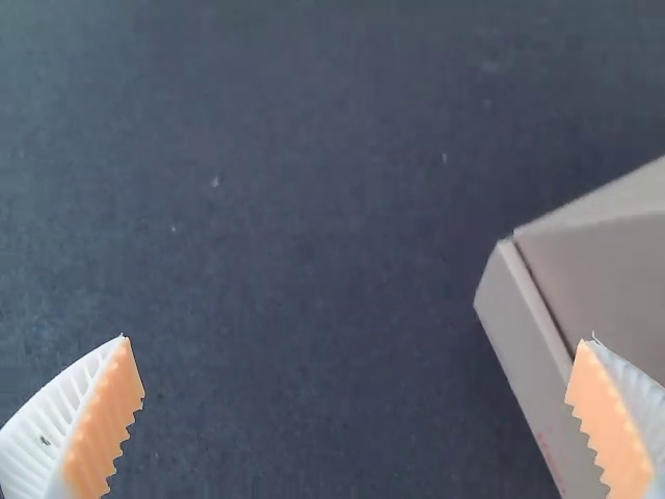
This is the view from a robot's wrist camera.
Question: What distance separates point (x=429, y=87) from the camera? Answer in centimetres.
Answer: I'd estimate 33.8 centimetres.

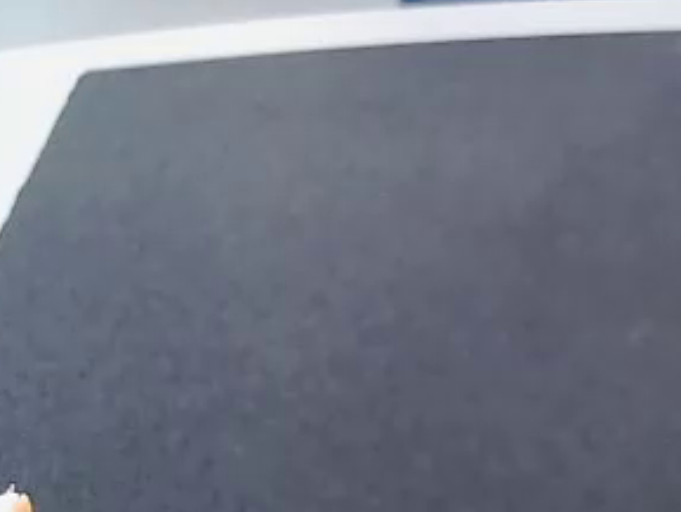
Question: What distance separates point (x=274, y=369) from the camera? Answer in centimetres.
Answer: I'd estimate 54.7 centimetres.

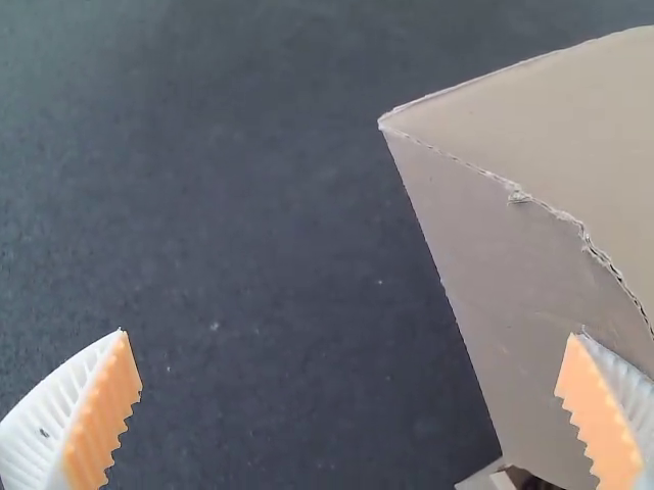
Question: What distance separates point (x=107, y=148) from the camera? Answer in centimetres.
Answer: I'd estimate 36.5 centimetres.

